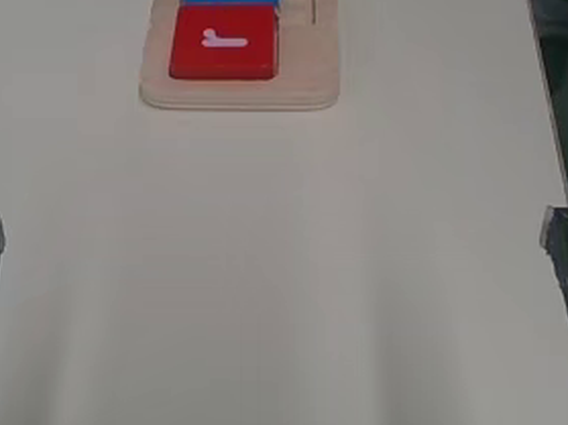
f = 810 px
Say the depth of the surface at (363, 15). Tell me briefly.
10.0 inches, roughly.
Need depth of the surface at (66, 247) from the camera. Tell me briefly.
Depth: 7.8 inches.
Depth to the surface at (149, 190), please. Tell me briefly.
Close to 8.3 inches.
